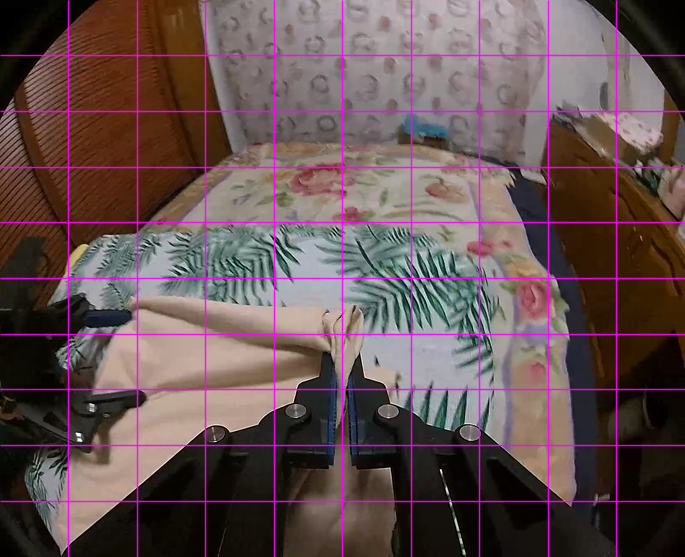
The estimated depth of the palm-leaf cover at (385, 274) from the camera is 8 inches.
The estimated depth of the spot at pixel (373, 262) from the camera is 8 inches.
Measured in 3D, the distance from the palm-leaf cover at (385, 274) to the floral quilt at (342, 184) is 30 inches.
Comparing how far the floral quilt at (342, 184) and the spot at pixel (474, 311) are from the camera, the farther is the floral quilt at (342, 184).
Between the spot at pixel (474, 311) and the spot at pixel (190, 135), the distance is 55 inches.
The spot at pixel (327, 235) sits 9 inches from the camera.
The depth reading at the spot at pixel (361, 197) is 31 inches.
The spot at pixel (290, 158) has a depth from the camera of 42 inches.
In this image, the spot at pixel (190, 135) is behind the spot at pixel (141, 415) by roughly 35 inches.
